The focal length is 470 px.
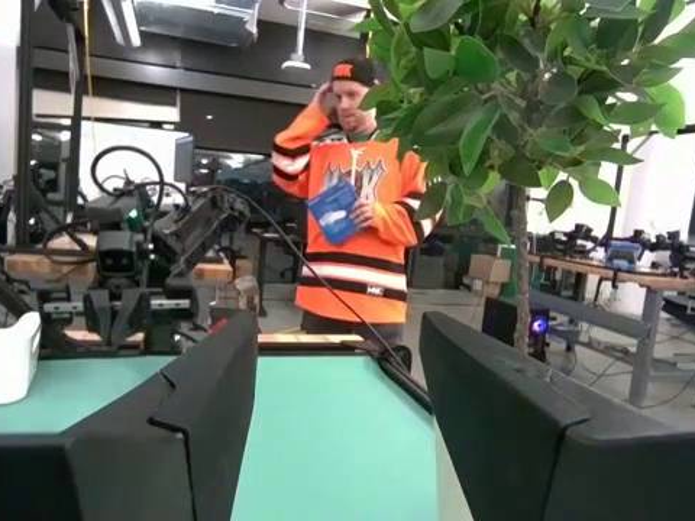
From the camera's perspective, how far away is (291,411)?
0.596m

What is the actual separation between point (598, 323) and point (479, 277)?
8.714 feet

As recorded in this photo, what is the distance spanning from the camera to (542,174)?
318 mm

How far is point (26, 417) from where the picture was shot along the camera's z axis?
0.504 meters

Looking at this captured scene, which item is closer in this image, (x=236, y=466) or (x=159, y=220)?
(x=236, y=466)

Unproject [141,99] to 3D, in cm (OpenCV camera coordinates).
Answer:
(-189.5, -148.2, 414.6)

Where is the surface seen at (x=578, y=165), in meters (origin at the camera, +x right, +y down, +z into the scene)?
(0.154, -0.064, 0.329)

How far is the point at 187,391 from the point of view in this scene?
6.6 centimetres

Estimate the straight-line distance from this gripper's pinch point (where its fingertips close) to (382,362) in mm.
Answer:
703

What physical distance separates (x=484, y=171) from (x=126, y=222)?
18.02 inches

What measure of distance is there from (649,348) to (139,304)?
10.201 ft

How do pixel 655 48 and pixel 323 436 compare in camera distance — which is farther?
pixel 323 436

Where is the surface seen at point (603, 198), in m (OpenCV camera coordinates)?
(0.184, -0.045, 0.357)

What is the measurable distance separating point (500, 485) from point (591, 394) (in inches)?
0.80

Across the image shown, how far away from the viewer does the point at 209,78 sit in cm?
432.0

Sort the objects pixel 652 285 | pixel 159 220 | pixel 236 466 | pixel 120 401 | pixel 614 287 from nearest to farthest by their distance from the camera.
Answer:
pixel 120 401, pixel 236 466, pixel 159 220, pixel 652 285, pixel 614 287

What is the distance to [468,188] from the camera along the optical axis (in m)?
0.306

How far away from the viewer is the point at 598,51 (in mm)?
270

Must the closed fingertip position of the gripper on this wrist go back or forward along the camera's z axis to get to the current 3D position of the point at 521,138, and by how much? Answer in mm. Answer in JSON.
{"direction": "forward", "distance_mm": 189}

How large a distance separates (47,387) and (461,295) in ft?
16.700

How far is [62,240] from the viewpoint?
1.943 meters

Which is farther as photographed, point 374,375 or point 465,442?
point 374,375

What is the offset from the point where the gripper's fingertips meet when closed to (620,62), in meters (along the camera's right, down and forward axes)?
(0.152, -0.129, 0.166)

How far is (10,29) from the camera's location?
128.38 inches

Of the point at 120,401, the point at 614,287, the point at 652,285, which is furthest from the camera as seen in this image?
the point at 614,287

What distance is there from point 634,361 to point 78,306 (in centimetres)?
318.8

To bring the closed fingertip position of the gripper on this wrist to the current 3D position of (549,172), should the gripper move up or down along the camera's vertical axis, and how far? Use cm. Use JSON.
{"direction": "up", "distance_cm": 7.7}
